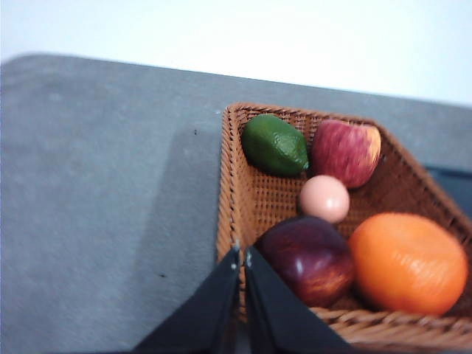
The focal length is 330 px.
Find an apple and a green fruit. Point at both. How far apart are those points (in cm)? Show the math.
Apple: pixel (346, 147), depth ≈ 33.5 cm
Green fruit: pixel (274, 147), depth ≈ 34.9 cm
Difference across the image ≈ 7.1 cm
Depth difference = 34.9 - 33.5 = 1.4 cm
Distance = sqrt(difference across the image^2 + depth difference^2) = sqrt(7.1^2 + 1.4^2) = 7.2 cm
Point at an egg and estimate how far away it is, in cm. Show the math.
Location: (323, 195)
Edges: (302, 189), (349, 206)
Size in pixels = sqrt((349 - 302)^2 + (206 - 189)^2) = 50 px
Actual size ≈ 4.4 cm
Depth = focal length * actual size / size in pixels = 330 * 4.4 / 50 = 29.0 cm
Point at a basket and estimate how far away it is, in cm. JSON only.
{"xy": [256, 199], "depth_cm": 33.7}
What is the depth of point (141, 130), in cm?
44.2
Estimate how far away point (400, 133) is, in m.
0.571
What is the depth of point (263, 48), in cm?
67.4
